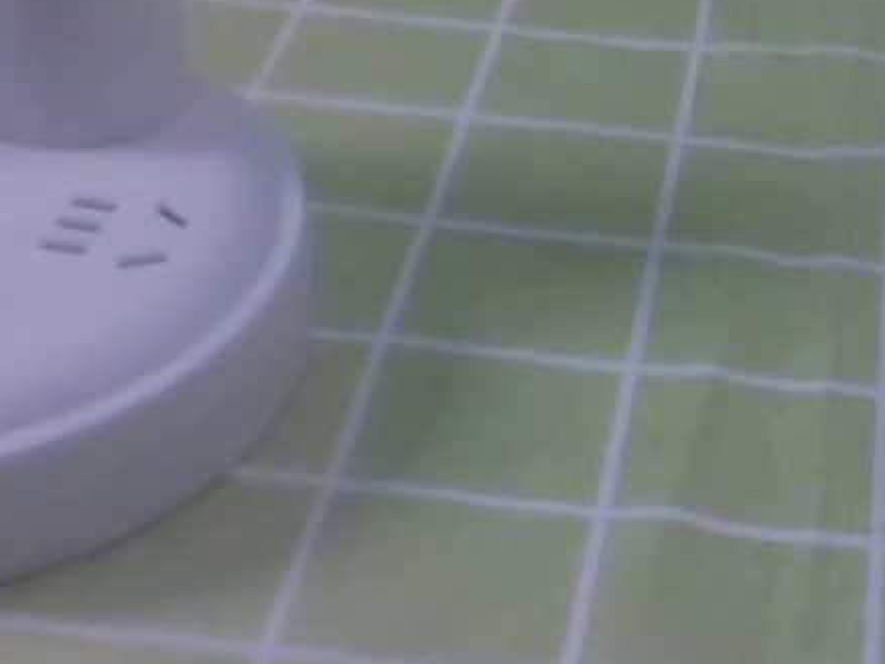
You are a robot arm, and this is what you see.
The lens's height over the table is 22.4cm.
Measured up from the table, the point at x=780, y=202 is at 0.0cm.
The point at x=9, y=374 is 3.2cm above the table.
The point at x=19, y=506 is 1.7cm above the table.
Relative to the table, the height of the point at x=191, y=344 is 2.8cm.
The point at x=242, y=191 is 3.1cm above the table.
